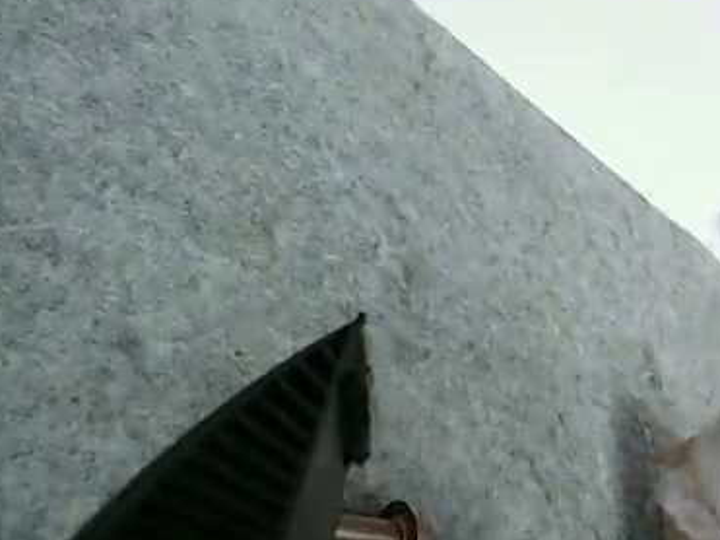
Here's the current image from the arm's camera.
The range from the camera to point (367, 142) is 0.365 meters.
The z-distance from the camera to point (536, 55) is 0.489 meters.
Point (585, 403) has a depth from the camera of 0.378 meters.
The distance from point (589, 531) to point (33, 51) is 0.254 meters.
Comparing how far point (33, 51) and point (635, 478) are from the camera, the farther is point (635, 478).
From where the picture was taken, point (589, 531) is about 0.331 meters away.
